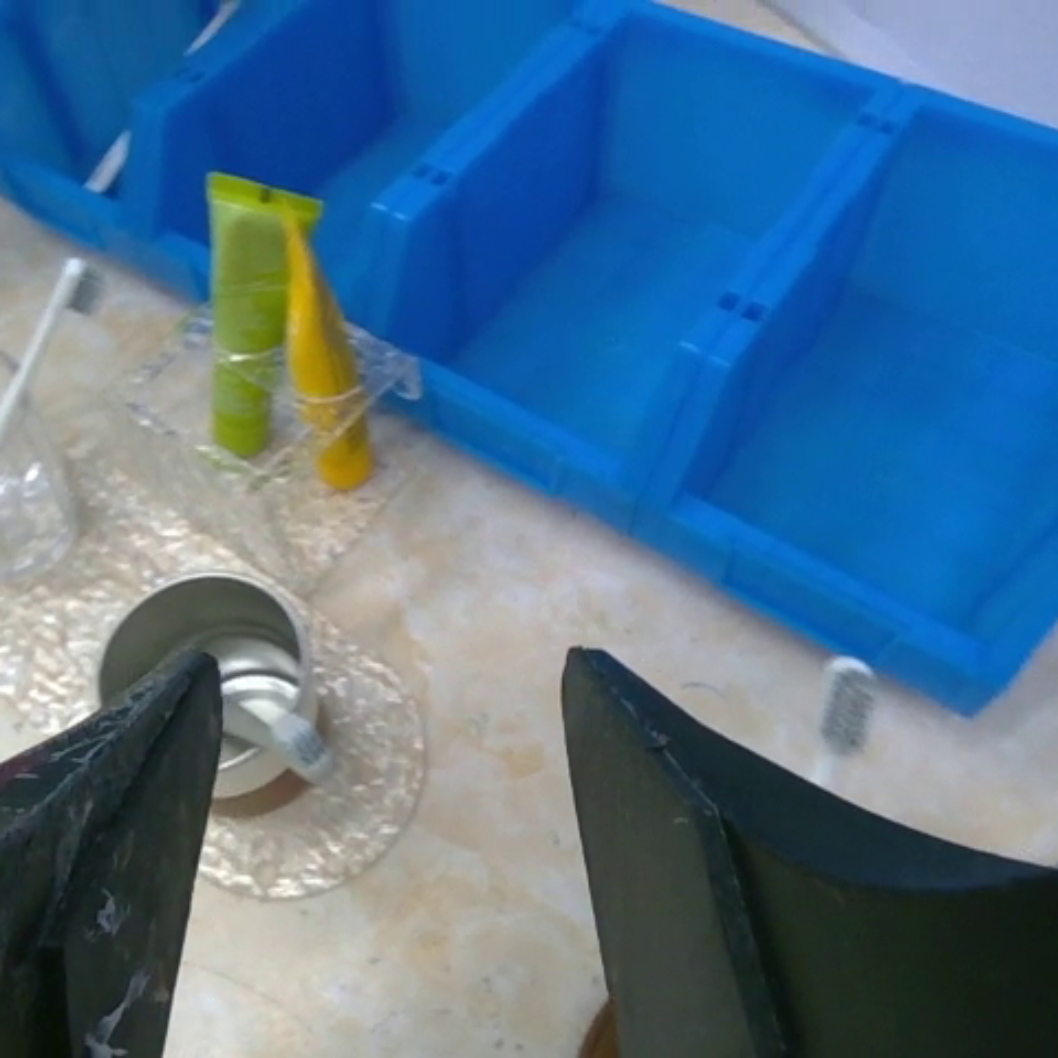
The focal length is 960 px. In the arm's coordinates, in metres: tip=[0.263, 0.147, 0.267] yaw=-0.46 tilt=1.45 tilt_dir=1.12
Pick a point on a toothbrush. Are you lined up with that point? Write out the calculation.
Toothbrush: pixel (845, 673)
Going straight down, the gripper lands at: (433, 954)
Error right in the picture ≈ 0.102 m
Error up in the picture ≈ 0.030 m
Picture right, in the arm's axes = (cos(yaw), sin(yaw)) = (cos(-0.46), sin(-0.46)) = (0.896, -0.444)
Picture up, in the arm's axes = (-sin(yaw), cos(yaw)) = (0.444, 0.896)
Move = error right * picture right + error up * picture up = 0.102 * (0.896, -0.444) + 0.030 * (0.444, 0.896) = (0.105, -0.018) m
Goal = tip + move = (0.263, 0.147) + (0.105, -0.018) = (0.368, 0.129) m
Length of the move = sqrt(0.105^2 + (-0.018)^2) = 0.107 m
Lined up (within 0.02 m)? 0.107 >= 0.02, so no
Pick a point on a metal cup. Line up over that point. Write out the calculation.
Metal cup: pixel (217, 616)
Going straight down, the gripper lands at: (433, 954)
Error right in the picture ≈ -0.084 m
Error up in the picture ≈ 0.115 m
Picture right, in the arm's axes = (cos(yaw), sin(yaw)) = (cos(-0.46), sin(-0.46)) = (0.896, -0.444)
Picture up, in the arm's axes = (-sin(yaw), cos(yaw)) = (0.444, 0.896)
Move = error right * picture right + error up * picture up = -0.084 * (0.896, -0.444) + 0.115 * (0.444, 0.896) = (-0.024, 0.140) m
Goal = tip + move = (0.263, 0.147) + (-0.024, 0.140) = (0.239, 0.287) m
Length of the move = sqrt((-0.024)^2 + 0.140^2) = 0.142 m
Lined up before moving (within 0.02 m)? 0.142 >= 0.02, so no
